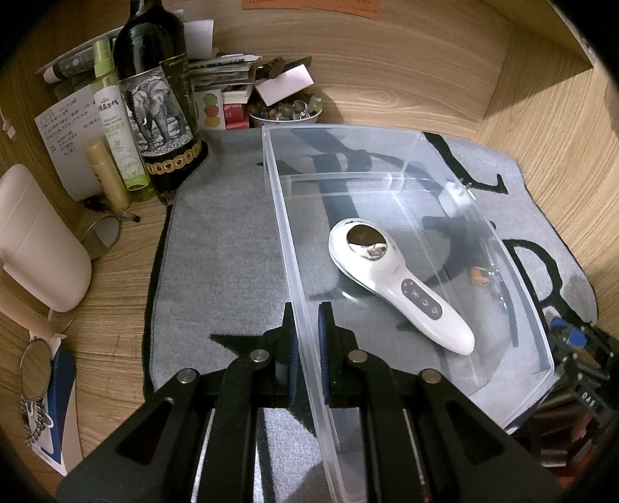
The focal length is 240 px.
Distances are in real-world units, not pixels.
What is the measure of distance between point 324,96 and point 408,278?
1.106 ft

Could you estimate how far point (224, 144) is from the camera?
0.26m

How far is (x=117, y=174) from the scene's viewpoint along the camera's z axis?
0.20 meters

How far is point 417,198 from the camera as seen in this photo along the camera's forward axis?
238 millimetres

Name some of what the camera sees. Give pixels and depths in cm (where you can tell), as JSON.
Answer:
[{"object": "spray bottle", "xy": [116, 120]}, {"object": "elephant label", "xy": [158, 100], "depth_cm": 14.1}, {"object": "cream jug", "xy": [35, 247]}, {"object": "clear plastic bin", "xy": [294, 247]}]

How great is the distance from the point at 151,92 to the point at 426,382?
9.89 inches

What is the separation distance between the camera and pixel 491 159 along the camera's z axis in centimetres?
34.7

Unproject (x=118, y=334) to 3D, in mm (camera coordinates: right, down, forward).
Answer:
(-173, 76, 153)

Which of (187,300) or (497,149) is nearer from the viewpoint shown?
(187,300)

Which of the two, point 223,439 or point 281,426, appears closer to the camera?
point 223,439

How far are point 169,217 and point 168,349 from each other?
0.14 meters

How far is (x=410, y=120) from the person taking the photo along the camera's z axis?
0.40 meters

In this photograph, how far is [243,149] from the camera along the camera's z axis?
0.27 meters

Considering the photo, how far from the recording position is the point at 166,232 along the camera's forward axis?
205 mm

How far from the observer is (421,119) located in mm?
400

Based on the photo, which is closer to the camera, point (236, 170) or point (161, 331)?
point (161, 331)

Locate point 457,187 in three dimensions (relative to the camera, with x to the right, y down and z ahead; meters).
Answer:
(0.130, -0.055, 0.177)

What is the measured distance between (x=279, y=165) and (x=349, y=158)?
0.231 ft
